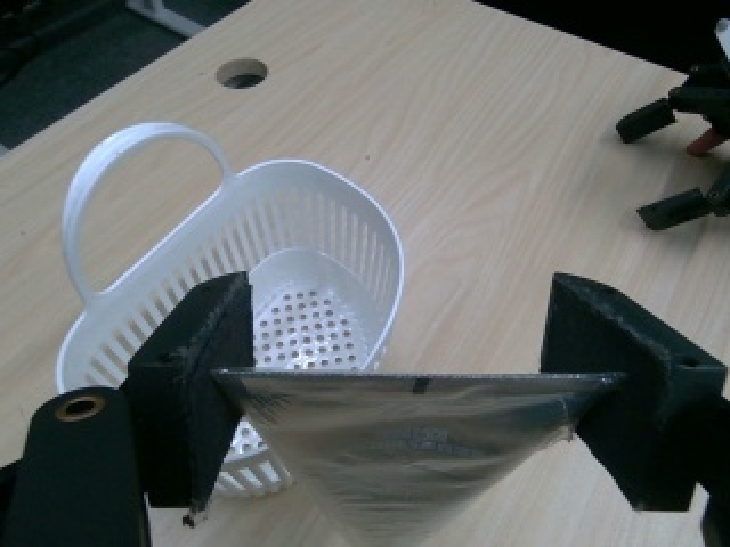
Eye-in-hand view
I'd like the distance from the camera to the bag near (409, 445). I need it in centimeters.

8 centimeters.

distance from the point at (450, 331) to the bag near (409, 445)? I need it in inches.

10 inches.

